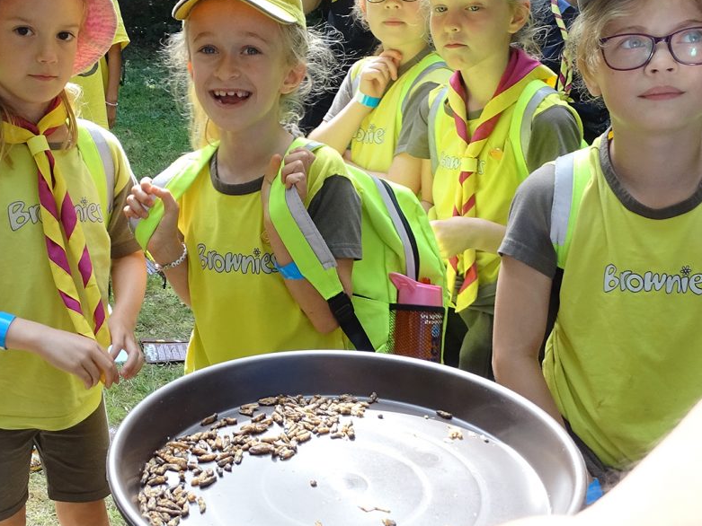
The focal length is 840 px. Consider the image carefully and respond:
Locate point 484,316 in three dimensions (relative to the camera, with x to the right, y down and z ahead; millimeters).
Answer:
(474, 189, 2991)

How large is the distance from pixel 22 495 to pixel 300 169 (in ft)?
4.34

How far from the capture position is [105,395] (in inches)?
169

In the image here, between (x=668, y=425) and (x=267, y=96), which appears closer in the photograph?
(x=668, y=425)

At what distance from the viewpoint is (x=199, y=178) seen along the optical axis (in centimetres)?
251

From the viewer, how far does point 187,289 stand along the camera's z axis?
2.50 metres

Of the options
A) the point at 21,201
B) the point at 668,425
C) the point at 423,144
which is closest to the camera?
the point at 668,425

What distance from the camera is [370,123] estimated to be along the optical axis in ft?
11.9

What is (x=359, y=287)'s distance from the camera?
241 centimetres

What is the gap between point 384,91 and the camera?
3645mm

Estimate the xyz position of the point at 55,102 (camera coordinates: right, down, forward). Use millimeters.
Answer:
(-886, -481, 2514)

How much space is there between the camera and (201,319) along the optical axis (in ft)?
8.06

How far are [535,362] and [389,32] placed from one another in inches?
78.2

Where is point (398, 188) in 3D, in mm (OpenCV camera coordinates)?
(143, -223, 2539)

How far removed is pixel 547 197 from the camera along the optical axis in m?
2.03

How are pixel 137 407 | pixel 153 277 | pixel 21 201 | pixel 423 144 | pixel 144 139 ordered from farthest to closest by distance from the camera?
pixel 144 139
pixel 153 277
pixel 423 144
pixel 21 201
pixel 137 407

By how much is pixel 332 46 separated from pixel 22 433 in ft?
11.6

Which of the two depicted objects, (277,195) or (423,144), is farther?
(423,144)

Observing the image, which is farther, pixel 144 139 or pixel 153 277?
pixel 144 139

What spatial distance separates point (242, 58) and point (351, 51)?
111 inches

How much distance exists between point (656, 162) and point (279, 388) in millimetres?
1063

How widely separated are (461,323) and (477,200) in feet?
1.61

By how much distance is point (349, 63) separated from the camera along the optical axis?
17.9 ft
